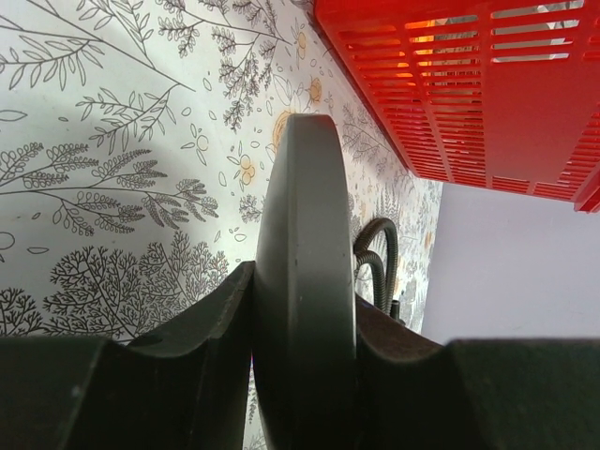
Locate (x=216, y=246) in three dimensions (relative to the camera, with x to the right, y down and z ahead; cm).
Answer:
(-4.3, 1.0, 20.6)

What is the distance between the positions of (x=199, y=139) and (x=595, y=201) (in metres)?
0.466

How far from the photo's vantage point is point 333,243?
0.079 meters

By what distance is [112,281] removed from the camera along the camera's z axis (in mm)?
152

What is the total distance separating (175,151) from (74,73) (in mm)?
53

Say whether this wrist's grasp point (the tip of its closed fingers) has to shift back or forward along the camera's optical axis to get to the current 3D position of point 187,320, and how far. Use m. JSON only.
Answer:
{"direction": "back", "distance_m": 0.061}

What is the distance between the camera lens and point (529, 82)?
255mm

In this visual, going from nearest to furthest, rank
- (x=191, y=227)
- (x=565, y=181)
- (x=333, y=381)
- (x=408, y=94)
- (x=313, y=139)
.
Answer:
(x=333, y=381) → (x=313, y=139) → (x=191, y=227) → (x=408, y=94) → (x=565, y=181)

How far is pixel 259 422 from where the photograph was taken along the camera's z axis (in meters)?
0.266

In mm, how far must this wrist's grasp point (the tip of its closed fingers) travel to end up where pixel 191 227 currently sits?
66

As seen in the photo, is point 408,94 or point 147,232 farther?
point 408,94

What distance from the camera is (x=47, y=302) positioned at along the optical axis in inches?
5.13

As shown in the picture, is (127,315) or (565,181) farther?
(565,181)

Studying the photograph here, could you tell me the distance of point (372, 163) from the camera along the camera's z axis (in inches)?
16.64

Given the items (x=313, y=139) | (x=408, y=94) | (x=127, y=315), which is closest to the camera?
(x=313, y=139)

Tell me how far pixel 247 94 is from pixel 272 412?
17.8cm

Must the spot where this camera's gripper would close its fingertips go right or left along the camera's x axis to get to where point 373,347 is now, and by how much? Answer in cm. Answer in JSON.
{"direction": "right", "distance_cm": 1.7}

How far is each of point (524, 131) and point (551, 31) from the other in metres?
0.138

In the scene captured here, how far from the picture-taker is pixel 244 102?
0.696ft

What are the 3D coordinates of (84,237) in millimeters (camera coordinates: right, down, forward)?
(-80, 4, 140)

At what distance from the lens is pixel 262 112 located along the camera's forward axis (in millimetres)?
229

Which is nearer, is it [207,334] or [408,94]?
[207,334]

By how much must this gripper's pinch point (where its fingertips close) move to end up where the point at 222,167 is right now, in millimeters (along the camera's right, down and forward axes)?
(-37, -52, 54)

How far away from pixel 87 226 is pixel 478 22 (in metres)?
0.235

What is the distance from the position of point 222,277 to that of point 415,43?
20.2cm

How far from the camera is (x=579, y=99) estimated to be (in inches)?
10.17

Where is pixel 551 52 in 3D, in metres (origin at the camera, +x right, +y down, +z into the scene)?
(0.157, -0.107, 0.220)
